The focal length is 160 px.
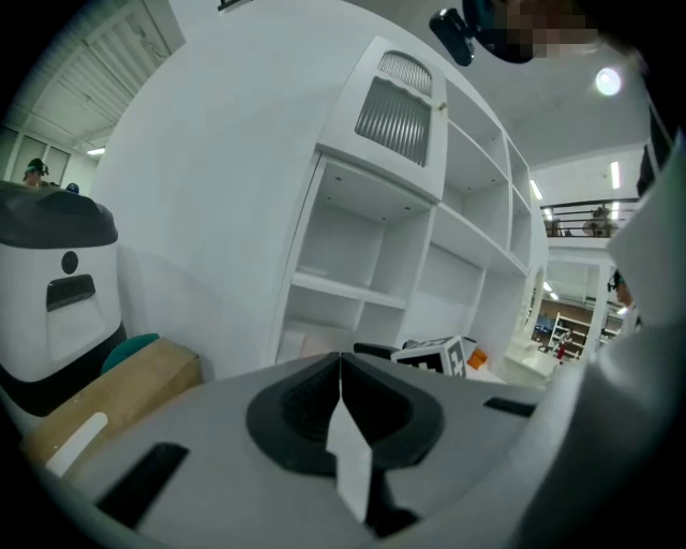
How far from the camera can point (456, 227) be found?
41.3cm

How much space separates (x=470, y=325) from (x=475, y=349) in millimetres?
136

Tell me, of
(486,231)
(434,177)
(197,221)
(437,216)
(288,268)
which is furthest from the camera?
(486,231)

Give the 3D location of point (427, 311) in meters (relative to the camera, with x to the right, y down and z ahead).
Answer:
(0.378, 0.163, 0.664)

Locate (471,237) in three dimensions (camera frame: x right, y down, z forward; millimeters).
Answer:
(413, -121, 432)

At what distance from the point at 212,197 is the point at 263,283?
345mm

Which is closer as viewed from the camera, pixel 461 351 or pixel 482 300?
pixel 461 351

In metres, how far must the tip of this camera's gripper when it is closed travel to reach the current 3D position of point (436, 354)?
0.104

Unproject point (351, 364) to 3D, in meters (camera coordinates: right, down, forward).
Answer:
(0.005, 0.054, 0.091)

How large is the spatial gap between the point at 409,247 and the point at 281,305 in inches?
12.94

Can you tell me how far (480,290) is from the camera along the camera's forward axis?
745mm

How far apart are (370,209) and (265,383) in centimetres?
47.9

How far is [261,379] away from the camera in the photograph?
6.4 centimetres

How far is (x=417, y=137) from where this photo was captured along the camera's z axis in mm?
298

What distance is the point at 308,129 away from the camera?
1.530 ft

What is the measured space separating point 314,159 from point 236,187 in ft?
1.161

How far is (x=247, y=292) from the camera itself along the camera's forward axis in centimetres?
48.6

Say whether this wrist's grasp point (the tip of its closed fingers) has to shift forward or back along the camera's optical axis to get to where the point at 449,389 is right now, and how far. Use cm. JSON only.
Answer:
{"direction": "back", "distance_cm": 5.7}

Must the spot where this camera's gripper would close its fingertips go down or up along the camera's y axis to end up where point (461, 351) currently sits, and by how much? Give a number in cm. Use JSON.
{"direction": "down", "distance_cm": 4.3}

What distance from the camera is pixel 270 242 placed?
0.489 meters

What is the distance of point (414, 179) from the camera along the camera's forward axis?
299 mm

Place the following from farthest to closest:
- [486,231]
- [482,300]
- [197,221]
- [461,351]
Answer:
1. [482,300]
2. [486,231]
3. [197,221]
4. [461,351]

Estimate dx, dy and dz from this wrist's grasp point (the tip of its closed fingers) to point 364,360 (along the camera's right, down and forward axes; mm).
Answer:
(6, -1, -19)

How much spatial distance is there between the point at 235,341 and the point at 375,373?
1.972 feet

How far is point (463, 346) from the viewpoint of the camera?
614mm

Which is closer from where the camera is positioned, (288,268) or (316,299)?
(288,268)

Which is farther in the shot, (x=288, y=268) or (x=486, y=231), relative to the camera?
(x=486, y=231)
